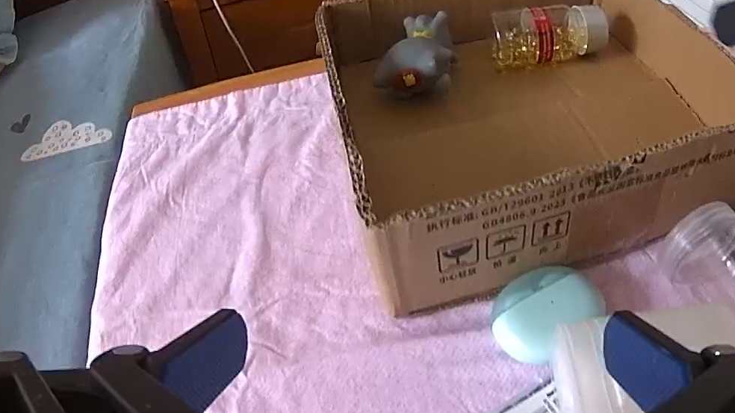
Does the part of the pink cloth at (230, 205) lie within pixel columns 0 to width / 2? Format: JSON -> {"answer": "yes"}
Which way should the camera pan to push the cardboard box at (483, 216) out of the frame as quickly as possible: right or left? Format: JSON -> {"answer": "left"}
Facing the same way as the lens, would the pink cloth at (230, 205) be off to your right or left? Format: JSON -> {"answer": "left"}
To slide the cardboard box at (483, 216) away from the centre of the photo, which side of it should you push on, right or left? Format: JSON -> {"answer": "left"}
